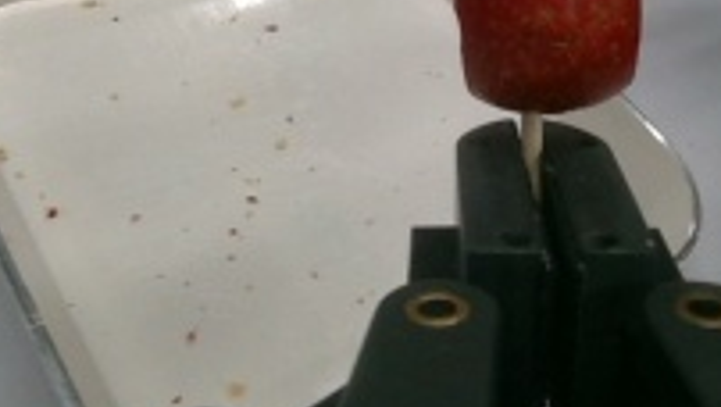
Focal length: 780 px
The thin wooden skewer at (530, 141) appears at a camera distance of 9.4 centimeters.
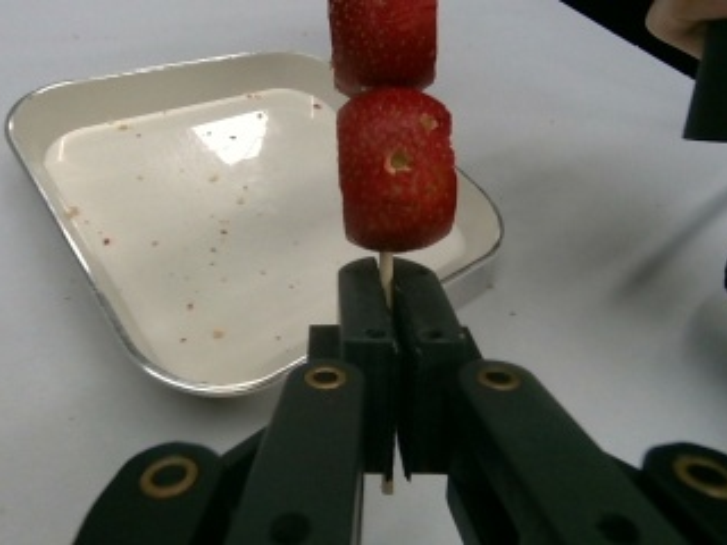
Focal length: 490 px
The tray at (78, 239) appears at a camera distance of 15.1 centimeters.
